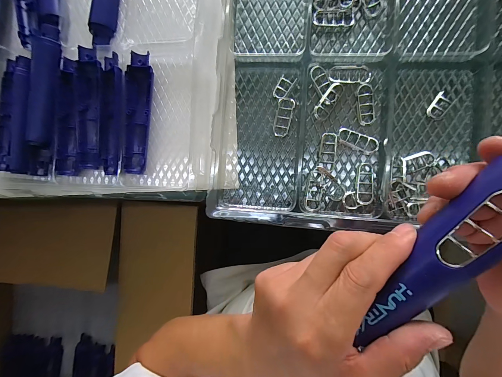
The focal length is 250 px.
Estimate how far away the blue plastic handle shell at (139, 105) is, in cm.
35.7
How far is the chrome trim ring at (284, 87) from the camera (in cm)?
33.7
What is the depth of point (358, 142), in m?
0.319
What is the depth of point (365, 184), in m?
0.318
